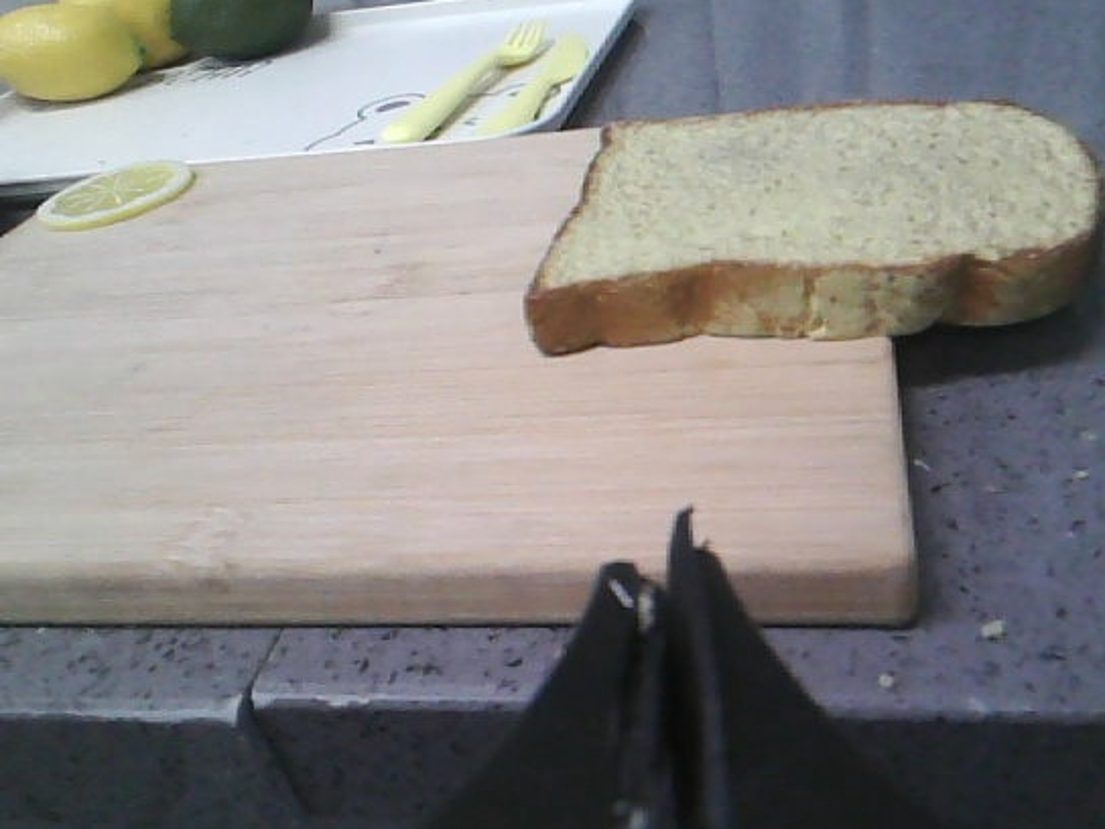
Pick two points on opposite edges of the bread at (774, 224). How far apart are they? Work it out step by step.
Physical size ≈ 13.9 cm
Edges: (556, 236), (1103, 208)
Size in pixels = √((1103 − 556)² + (236 − 208)²) = 548 px
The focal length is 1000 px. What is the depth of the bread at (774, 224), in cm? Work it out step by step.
Depth = focal length × physical size ÷ size in pixels = 1000 × 13.9 ÷ 548 = 25.4 cm
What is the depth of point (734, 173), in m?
0.292
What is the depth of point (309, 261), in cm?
32.6
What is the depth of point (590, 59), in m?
0.487
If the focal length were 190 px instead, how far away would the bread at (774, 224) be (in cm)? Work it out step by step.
Depth = focal length × physical size ÷ size in pixels = 190 × 13.9 ÷ 548 = 4.8 cm
